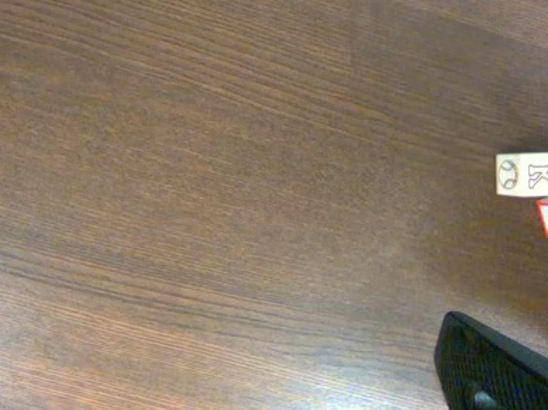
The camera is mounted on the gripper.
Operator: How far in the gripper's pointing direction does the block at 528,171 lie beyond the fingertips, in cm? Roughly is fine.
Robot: 22
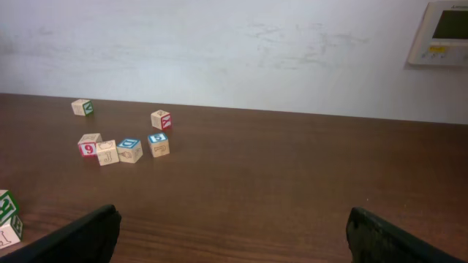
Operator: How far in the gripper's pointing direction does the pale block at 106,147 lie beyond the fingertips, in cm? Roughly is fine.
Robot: 28
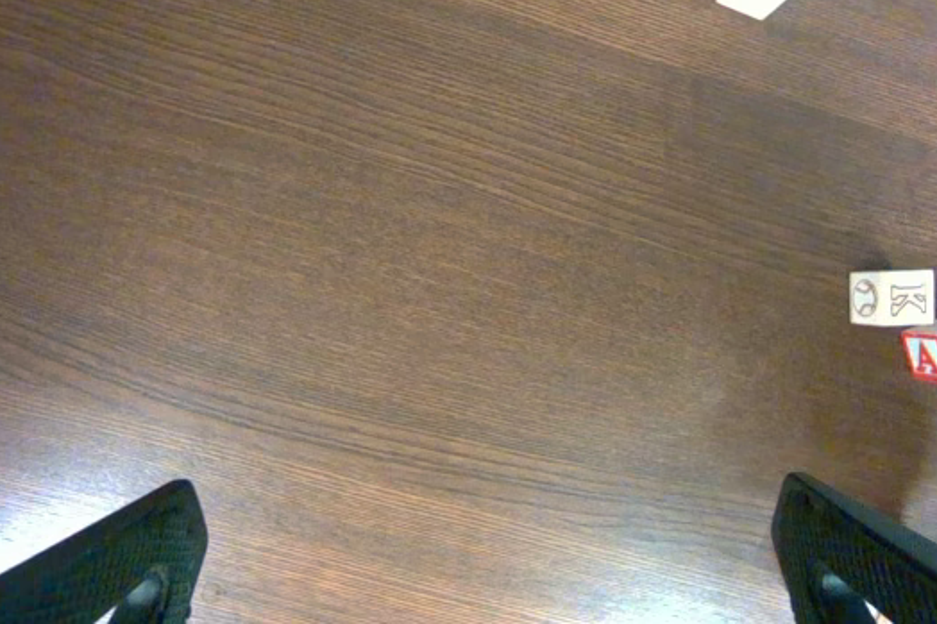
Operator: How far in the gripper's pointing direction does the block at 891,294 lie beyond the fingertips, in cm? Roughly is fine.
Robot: 22
